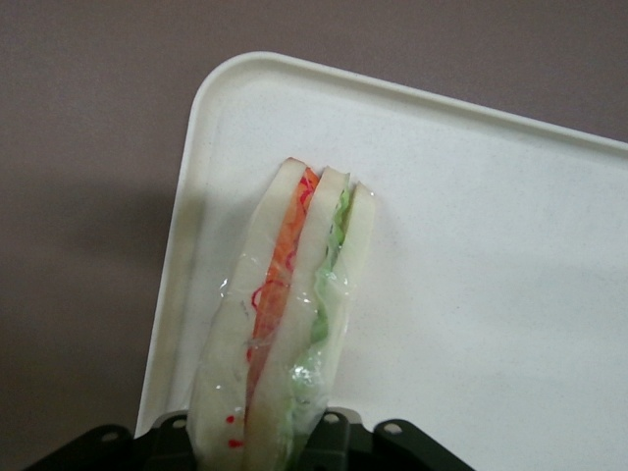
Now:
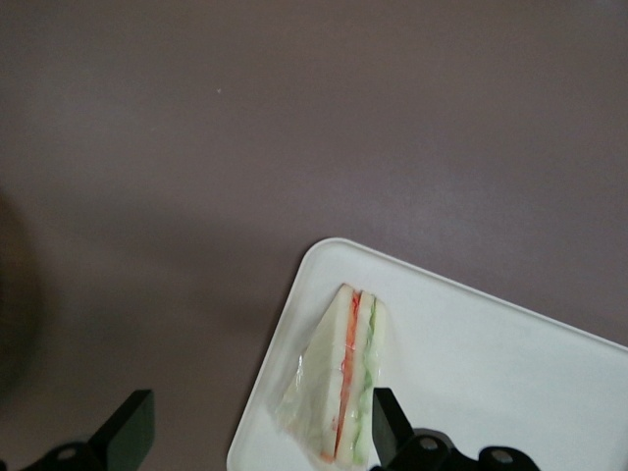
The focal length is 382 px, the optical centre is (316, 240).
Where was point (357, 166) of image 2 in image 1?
out of view
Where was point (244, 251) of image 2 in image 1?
[83, 116]
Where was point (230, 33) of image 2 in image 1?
out of view
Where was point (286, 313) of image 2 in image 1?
[184, 224]
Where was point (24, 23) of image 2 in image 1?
out of view
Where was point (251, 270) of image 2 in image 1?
[104, 151]
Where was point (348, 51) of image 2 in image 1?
out of view
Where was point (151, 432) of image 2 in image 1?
on the gripper
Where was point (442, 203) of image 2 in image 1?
out of view
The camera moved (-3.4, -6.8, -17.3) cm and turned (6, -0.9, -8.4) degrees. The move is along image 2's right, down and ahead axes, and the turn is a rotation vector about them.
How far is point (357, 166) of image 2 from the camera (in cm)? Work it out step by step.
Same point in image 1: out of view, so can't triangulate
Estimated depth ≈ 36.6 cm
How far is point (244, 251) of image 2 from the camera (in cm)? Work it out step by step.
Same point in image 1: (83, 116)
Lens distortion: small
Corrected for the turn = (83, 116) rotated by (-6, 0.9, 8.4) degrees = (115, 129)
Shift in x = 115 − 244 = -129 px
Pixels from centre = 115 − 316 = -201 px
Depth = (focal length × move right − pixels from centre × move ahead) / shift = (382 × (-3.4) − (-201) × (-17.3)) / (-129) = (-1298.8 − 3477.3) / (-129) = -4776.1 / (-129) = 37.0 cm
